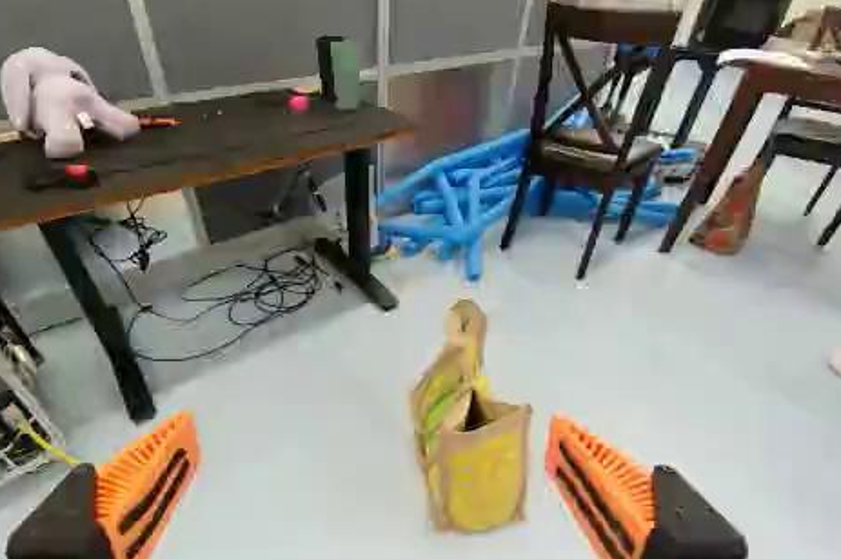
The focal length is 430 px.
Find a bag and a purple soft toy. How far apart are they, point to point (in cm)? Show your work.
Bag: at (471, 434), depth: about 84.8 cm
Purple soft toy: at (51, 98), depth: about 100.4 cm
Difference in the image plane: about 121.6 cm
Depth difference = 100.4 - 84.8 = 15.6 cm
Total distance = sqrt(difference in the image plane^2 + depth difference^2) = sqrt(121.6^2 + 15.6^2) = 122.6 cm
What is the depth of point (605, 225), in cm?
214.2
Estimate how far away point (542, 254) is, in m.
1.93
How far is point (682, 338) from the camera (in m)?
1.51
